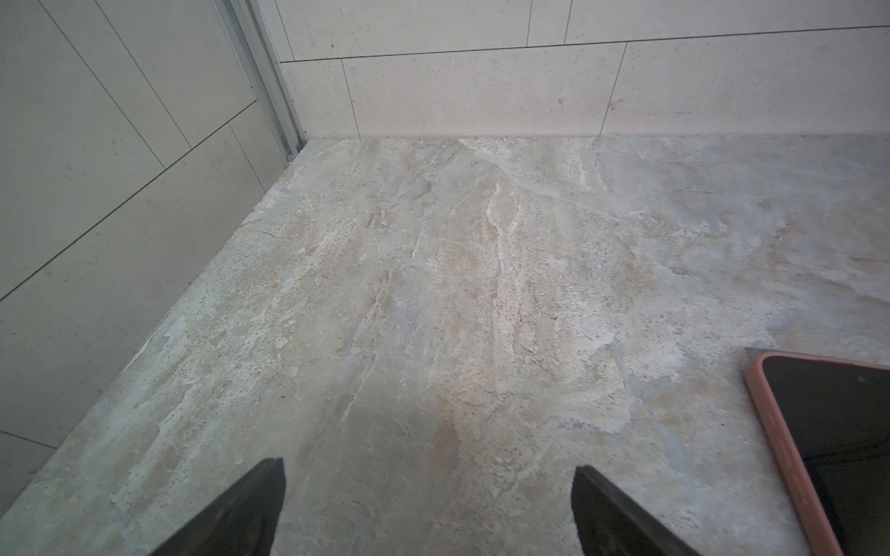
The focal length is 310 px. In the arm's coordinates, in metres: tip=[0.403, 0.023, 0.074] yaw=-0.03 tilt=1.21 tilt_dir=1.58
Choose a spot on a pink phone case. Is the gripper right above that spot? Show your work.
Pink phone case: at (761, 396)
Where the gripper would land: (440, 519)
Error right in the picture ≈ 0.163 m
Error up in the picture ≈ 0.043 m
Picture right, in the arm's axes = (cos(yaw), sin(yaw)) = (cos(-0.03), sin(-0.03)) = (1.000, -0.030)
Picture up, in the arm's axes = (-sin(yaw), cos(yaw)) = (0.030, 1.000)
Move = error right * picture right + error up * picture up = 0.163 * (1.000, -0.030) + 0.043 * (0.030, 1.000) = (0.164, 0.038) m
Target = tip + move = (0.403, 0.023) + (0.164, 0.038) = (0.567, 0.061) m
Length of the move = sqrt(0.164^2 + 0.038^2) = 0.168 m
Lined up (within 0.02 m)? 0.168 >= 0.02, so no
